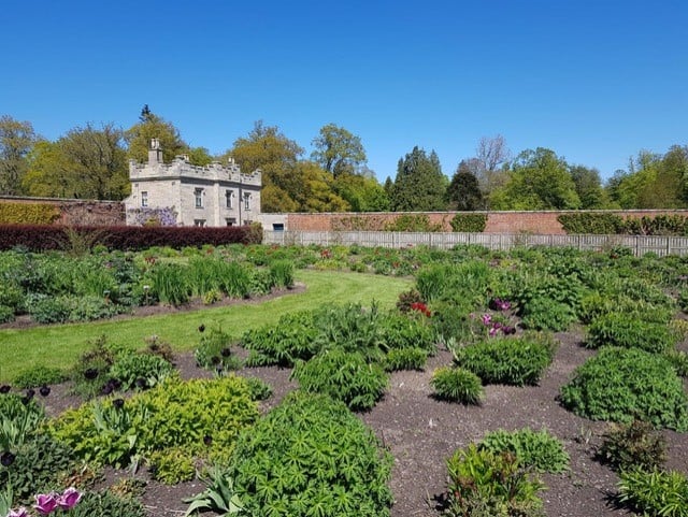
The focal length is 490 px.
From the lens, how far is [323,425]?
2.89 metres

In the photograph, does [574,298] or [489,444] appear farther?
[574,298]

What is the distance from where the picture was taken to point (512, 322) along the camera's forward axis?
7.87m

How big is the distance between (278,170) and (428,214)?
80.8 ft

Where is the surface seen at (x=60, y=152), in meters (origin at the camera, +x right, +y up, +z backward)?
(-27.75, 10.42, -47.97)

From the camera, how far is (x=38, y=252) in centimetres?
2086

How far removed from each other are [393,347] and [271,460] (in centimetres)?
346

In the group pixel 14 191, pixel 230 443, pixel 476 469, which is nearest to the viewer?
pixel 476 469

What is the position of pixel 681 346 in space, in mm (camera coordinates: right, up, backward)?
(4610, -1206, -6699)

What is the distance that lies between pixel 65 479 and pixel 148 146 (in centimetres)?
5156

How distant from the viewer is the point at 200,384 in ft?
13.7

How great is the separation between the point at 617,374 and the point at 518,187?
5043cm

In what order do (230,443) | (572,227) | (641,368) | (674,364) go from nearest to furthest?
(230,443) → (641,368) → (674,364) → (572,227)

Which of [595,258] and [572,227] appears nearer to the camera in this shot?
[595,258]

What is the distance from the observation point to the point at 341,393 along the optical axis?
4.32 metres

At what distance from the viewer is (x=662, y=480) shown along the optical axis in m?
3.04

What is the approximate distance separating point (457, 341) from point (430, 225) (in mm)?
26140

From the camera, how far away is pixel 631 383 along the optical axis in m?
4.38

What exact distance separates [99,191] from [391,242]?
35583 millimetres

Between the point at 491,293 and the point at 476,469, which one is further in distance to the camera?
the point at 491,293

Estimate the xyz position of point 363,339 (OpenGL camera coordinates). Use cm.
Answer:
(23, -92, -558)

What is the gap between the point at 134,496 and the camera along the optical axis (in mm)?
3139

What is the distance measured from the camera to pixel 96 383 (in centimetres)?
471
